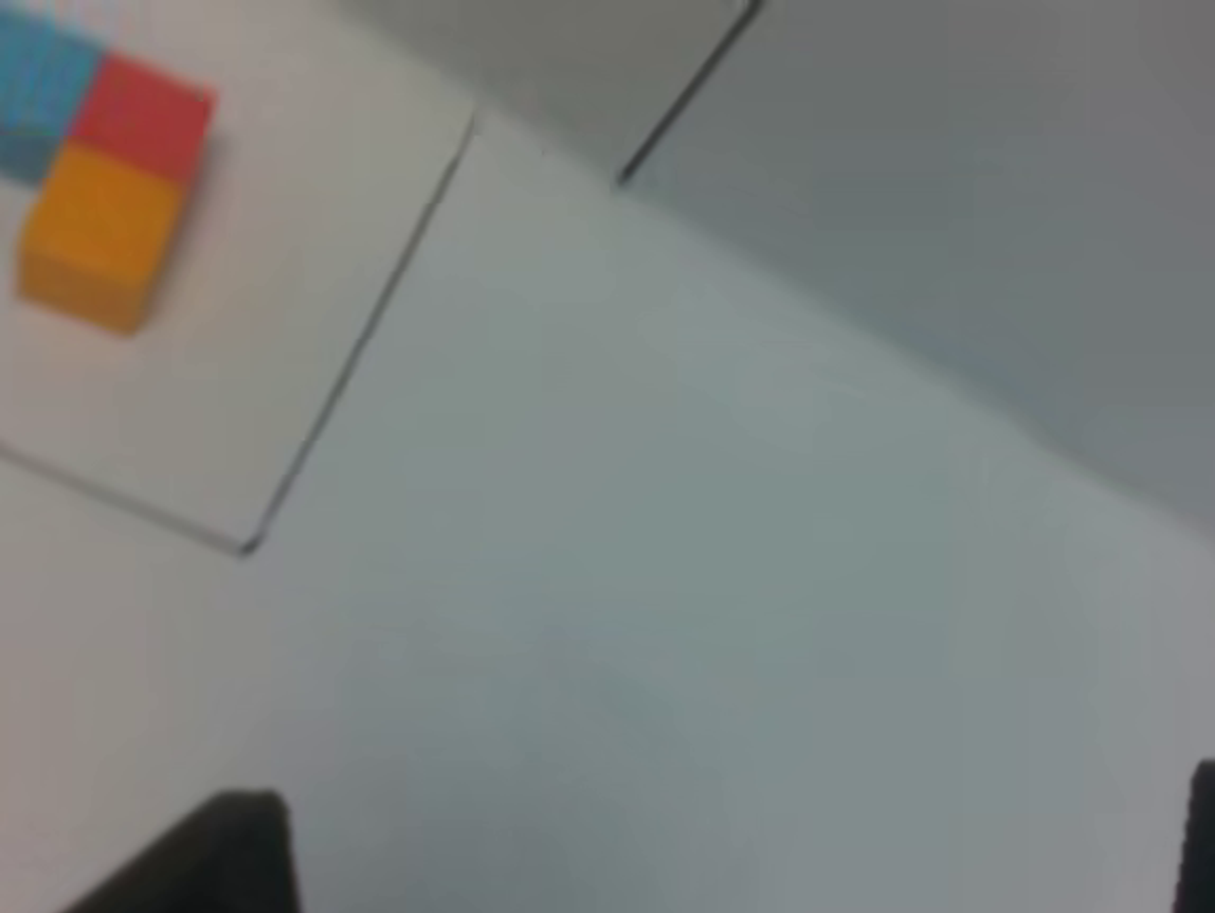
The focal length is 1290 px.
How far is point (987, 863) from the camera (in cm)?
59.3
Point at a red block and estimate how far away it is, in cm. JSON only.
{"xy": [142, 117], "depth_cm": 48.2}
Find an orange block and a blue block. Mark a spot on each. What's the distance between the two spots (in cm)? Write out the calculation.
Orange block: at (100, 227), depth ≈ 46.2 cm
Blue block: at (49, 64), depth ≈ 47.2 cm
Offset across the image ≈ 6.6 cm
Depth offset = 47.2 − 46.2 = 1.0 cm
Total distance = √(offset across the image² + depth offset²) = √(6.6² + 1.0²) = 6.7 cm
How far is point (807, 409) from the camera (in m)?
0.634
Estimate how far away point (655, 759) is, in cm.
53.4
